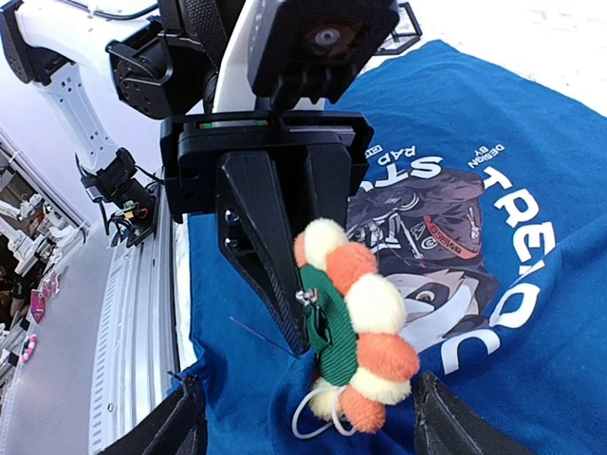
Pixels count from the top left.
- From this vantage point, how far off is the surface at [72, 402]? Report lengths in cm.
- ~30.0 cm
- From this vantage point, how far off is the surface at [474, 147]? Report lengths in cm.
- ~24.3 cm
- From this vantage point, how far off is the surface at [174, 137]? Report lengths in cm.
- ~12.5 cm
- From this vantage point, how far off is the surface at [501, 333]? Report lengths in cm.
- ~12.4 cm
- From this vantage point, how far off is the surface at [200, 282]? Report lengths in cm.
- ~30.4 cm
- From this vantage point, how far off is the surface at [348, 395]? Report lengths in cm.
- ~8.5 cm
